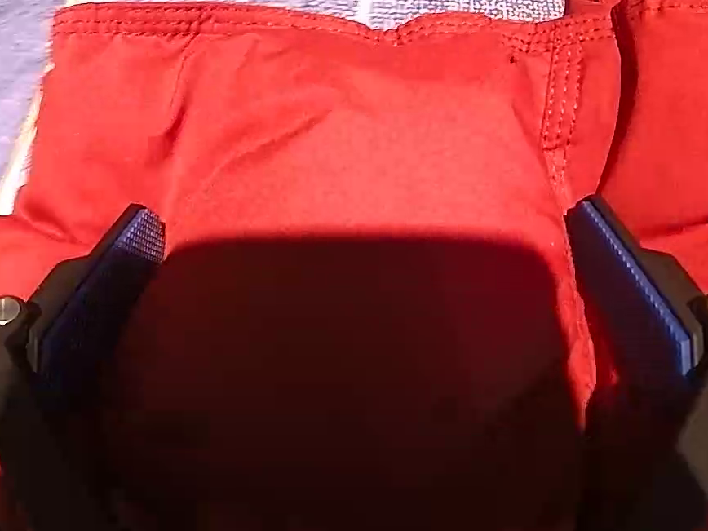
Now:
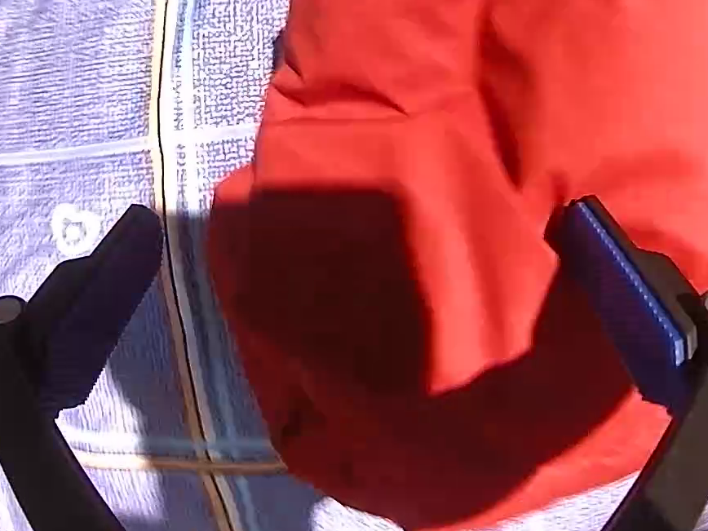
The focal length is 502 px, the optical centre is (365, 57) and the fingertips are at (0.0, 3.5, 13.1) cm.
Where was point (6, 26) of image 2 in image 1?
out of view
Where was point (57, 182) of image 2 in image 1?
out of view
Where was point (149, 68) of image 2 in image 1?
[14, 144]
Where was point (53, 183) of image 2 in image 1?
out of view
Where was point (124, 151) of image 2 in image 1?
out of view
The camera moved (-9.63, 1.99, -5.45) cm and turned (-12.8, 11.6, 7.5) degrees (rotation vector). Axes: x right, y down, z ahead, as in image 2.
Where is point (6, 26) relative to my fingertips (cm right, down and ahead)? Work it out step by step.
In image 1: out of view, so can't triangulate
Estimated depth ≈ 21.5 cm
Right of the camera ≈ -18.9 cm
Down from the camera ≈ -1.6 cm
Offset = (right, down, depth) − fingertips = (-18.9, -1.6, 21.5) − (0.0, 3.5, 13.1) = (-18.9, -5.1, 8.4) cm
Between the fingers? no
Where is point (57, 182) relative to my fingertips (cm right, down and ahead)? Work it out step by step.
In image 1: out of view, so can't triangulate
Estimated depth ≈ 19.7 cm
Right of the camera ≈ -14.3 cm
Down from the camera ≈ 5.8 cm
Offset = (right, down, depth) − fingertips = (-14.3, 5.8, 19.7) − (0.0, 3.5, 13.1) = (-14.3, 2.3, 6.6) cm
Between the fingers? no
